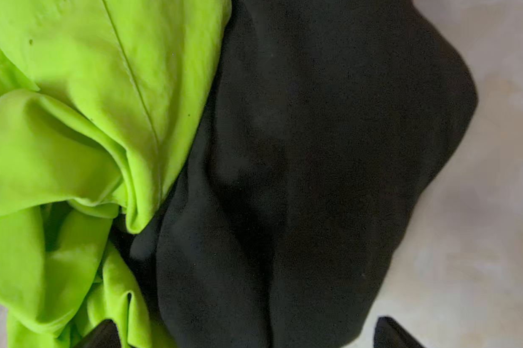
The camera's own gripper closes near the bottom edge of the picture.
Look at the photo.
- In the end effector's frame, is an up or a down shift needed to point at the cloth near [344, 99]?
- In the gripper's frame, pointing straight at the cloth near [344, 99] requires the gripper to move up.
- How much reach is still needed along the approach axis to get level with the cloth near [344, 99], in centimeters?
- The cloth near [344, 99]: 4.1 cm.
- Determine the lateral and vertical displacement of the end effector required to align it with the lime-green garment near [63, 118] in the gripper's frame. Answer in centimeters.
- The gripper should go 7.1 cm to the left and 5.7 cm up.
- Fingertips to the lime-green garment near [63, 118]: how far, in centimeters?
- About 10.3 cm.
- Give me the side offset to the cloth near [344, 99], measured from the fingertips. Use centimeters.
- It's 3.6 cm to the right.
